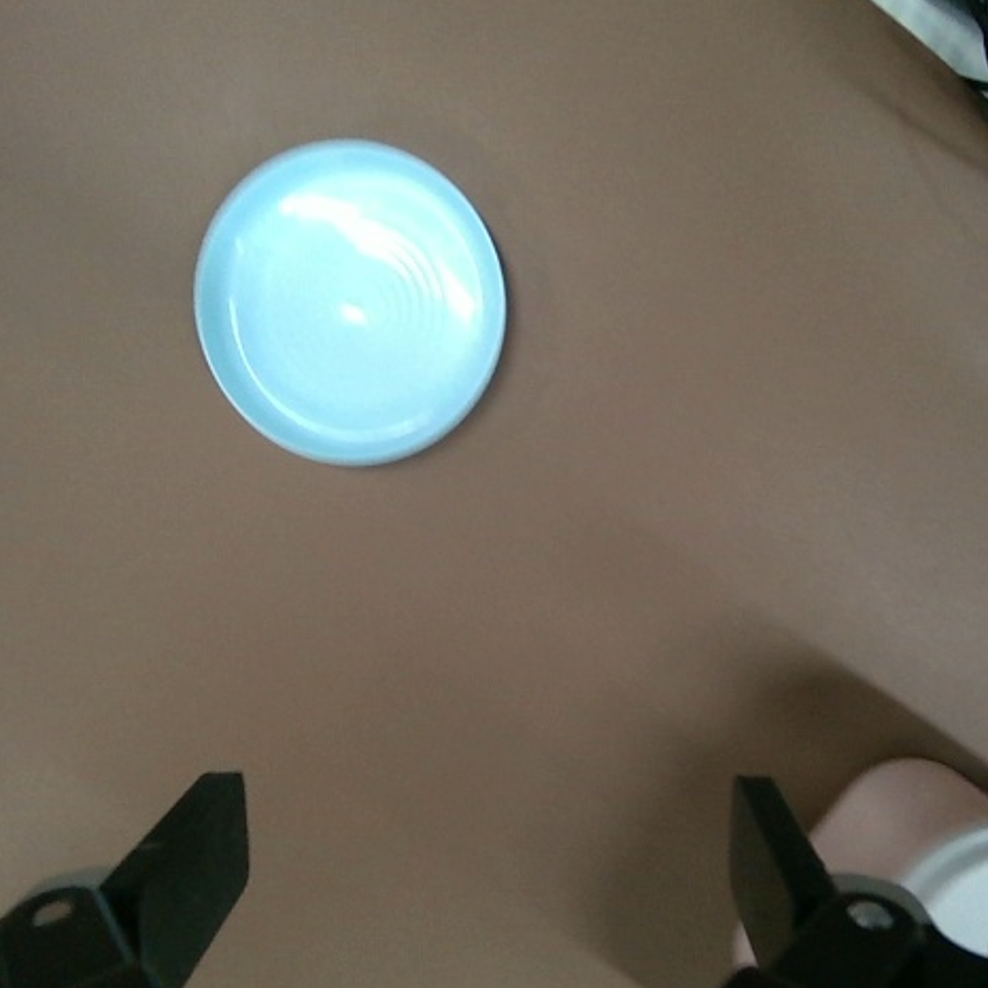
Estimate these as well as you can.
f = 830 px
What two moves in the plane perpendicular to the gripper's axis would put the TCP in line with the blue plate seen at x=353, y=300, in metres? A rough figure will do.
You'd move 0.10 metres left and 0.16 metres up.
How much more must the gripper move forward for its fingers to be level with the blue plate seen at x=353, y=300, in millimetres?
348 millimetres in the pointing direction.
